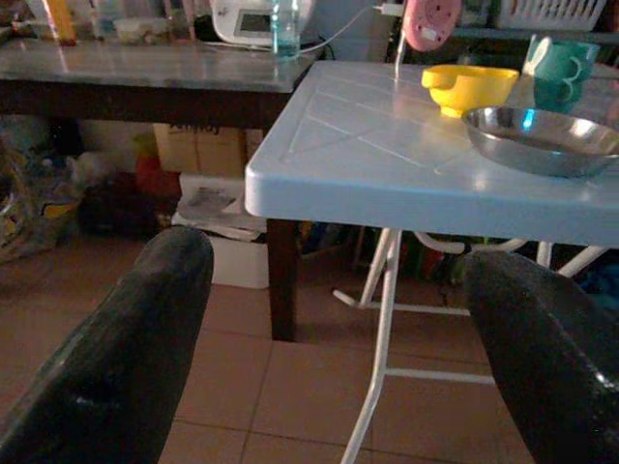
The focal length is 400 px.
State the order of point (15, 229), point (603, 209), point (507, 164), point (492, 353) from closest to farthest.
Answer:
point (492, 353) < point (603, 209) < point (507, 164) < point (15, 229)

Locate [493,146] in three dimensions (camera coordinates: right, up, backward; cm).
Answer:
(17.4, 8.2, -37.9)

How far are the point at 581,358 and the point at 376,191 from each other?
0.910ft

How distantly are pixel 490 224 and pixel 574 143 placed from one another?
189 mm

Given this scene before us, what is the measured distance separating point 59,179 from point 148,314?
1569 millimetres

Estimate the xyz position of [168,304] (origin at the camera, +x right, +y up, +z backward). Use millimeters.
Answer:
(-26, -13, -71)

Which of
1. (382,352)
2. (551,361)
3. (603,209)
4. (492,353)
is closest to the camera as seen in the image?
(551,361)

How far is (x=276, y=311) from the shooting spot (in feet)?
3.351

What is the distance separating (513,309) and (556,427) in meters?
0.022

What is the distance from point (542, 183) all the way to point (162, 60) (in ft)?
2.703

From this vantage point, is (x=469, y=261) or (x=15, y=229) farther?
(x=15, y=229)

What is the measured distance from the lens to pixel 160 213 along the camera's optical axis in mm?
1421

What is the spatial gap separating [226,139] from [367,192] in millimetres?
998

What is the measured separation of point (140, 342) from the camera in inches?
2.41

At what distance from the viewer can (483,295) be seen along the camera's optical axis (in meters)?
0.093

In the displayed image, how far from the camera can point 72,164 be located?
1375 mm

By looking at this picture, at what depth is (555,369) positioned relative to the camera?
0.066m

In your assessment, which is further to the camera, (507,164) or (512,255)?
(507,164)

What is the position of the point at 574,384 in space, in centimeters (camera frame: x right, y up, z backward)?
(4.1, -2.5, -6.2)

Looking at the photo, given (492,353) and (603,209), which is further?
(603,209)

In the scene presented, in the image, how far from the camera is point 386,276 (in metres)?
0.834

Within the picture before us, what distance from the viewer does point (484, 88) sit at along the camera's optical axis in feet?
1.586

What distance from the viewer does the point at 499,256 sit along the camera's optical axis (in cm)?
9.4
